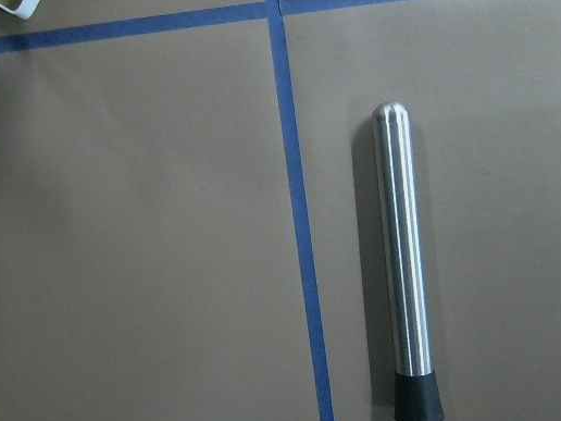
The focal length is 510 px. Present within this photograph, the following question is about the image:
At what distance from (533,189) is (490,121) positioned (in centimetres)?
5.4

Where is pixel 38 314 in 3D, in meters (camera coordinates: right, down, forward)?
(-0.160, 0.069, 0.333)

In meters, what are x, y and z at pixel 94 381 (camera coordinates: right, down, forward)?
(-0.126, 0.115, 0.337)

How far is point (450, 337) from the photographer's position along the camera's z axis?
0.341 meters

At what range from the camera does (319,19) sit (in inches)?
12.65

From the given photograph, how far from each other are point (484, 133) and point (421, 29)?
0.254ft

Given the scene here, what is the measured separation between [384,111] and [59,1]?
0.212m

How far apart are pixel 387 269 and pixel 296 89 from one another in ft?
0.423

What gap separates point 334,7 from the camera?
32.1 centimetres

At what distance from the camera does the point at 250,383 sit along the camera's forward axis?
13.40 inches

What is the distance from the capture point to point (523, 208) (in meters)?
0.335

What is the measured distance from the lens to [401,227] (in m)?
0.317

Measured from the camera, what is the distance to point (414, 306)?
31.9 cm

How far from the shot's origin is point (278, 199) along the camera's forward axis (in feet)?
1.084

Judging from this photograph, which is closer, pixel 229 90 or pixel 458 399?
pixel 229 90

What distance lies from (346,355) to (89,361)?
173 millimetres

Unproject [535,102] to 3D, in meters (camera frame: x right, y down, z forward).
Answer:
(0.165, -0.070, 0.329)

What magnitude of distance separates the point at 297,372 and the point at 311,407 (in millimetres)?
27

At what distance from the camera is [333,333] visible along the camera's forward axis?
339 millimetres
